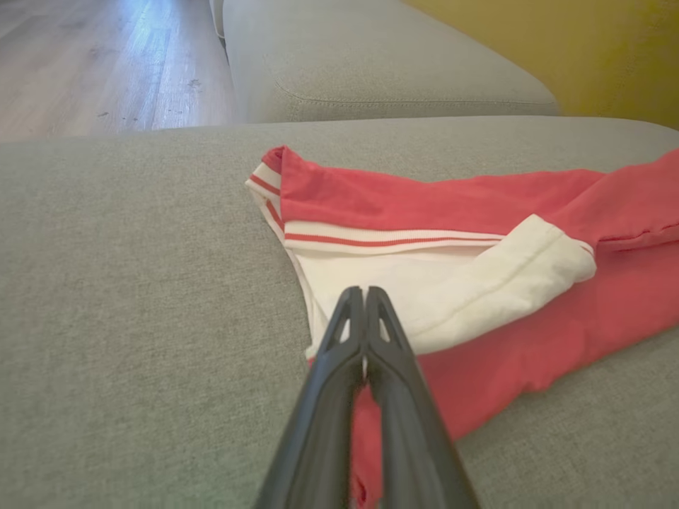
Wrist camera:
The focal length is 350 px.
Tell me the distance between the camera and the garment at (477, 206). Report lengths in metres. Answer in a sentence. The depth is 0.207 meters.
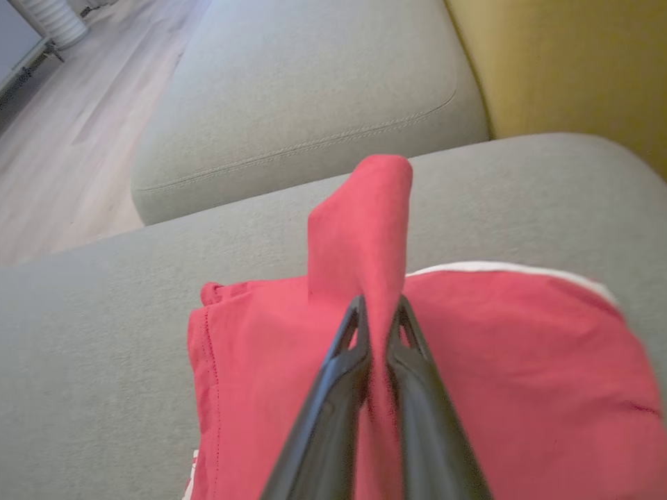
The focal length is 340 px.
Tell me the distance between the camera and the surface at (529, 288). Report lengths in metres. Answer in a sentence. The depth is 0.181 meters.
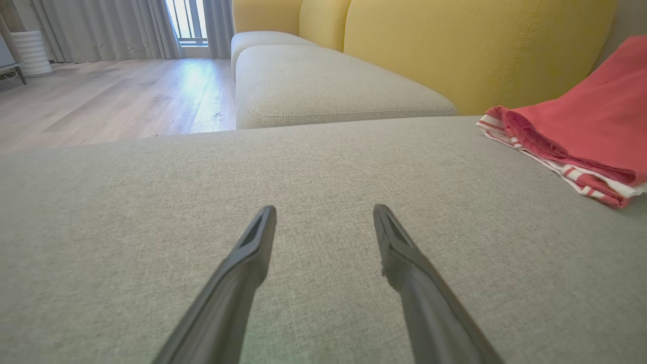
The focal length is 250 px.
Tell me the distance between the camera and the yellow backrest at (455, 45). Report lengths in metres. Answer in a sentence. The depth is 0.672 meters.
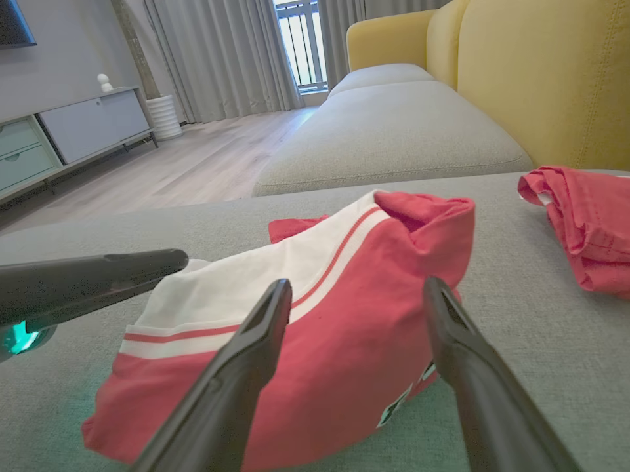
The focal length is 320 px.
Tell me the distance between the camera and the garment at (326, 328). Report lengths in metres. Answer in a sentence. The depth is 0.128 meters.
